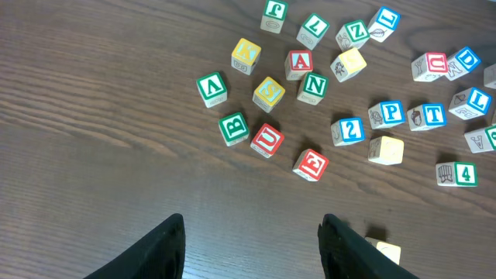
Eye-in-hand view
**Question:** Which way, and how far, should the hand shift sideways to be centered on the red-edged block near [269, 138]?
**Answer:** For the red-edged block near [269, 138]: 24 millimeters right.

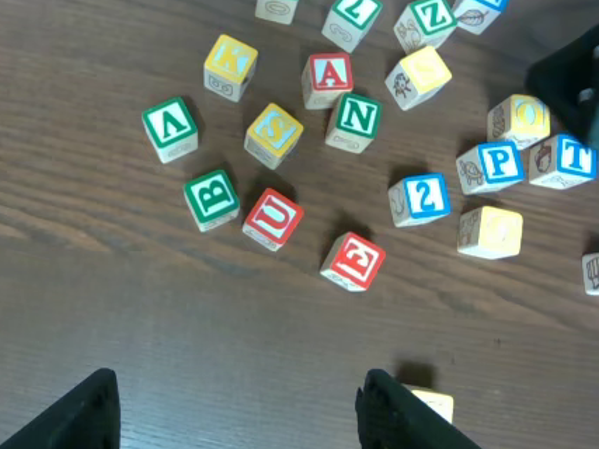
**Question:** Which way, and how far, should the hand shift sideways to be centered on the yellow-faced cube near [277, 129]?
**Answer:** For the yellow-faced cube near [277, 129]: 29 millimeters right.

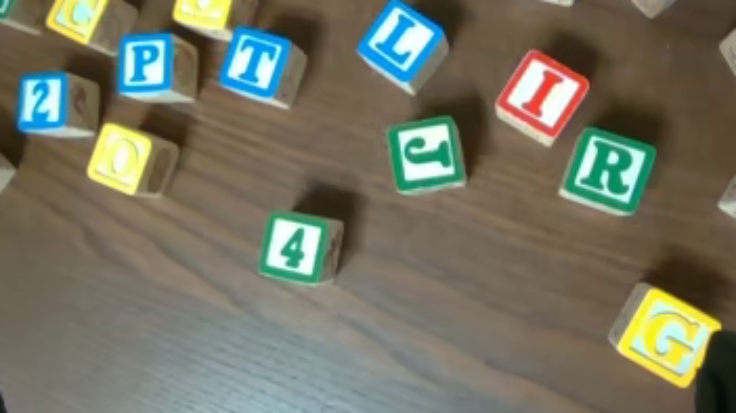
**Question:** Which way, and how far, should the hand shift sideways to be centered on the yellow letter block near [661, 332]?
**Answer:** For the yellow letter block near [661, 332]: 131 millimeters right.

